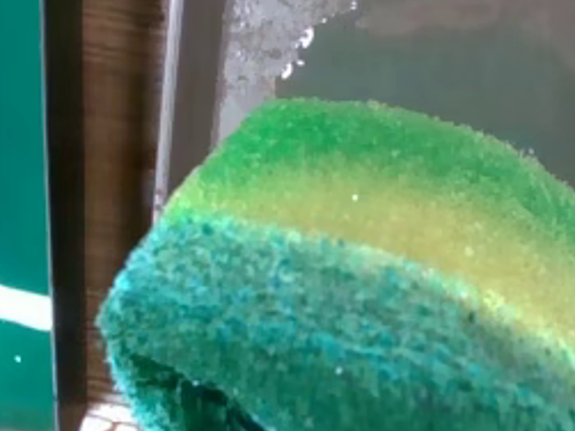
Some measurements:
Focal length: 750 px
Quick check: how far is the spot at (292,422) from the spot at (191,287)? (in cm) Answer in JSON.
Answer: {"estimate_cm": 1.6}
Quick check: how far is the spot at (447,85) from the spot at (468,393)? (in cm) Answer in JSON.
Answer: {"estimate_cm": 18.0}
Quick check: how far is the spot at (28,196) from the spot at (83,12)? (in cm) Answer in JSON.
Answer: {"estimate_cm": 6.6}
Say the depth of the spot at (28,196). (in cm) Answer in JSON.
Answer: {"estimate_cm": 27.0}
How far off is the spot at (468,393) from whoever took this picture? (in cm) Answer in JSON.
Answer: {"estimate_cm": 6.6}
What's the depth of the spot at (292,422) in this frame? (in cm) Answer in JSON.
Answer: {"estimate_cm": 7.4}
